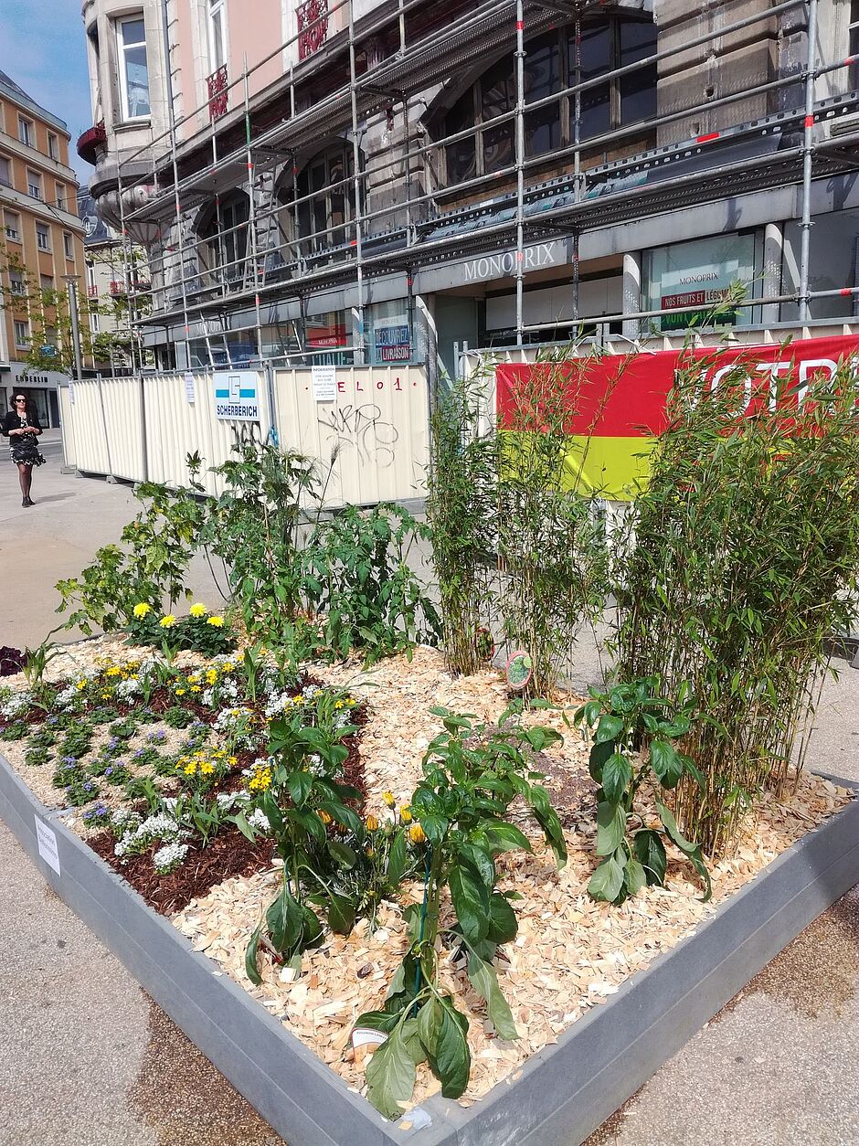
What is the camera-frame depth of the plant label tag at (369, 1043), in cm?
210.4
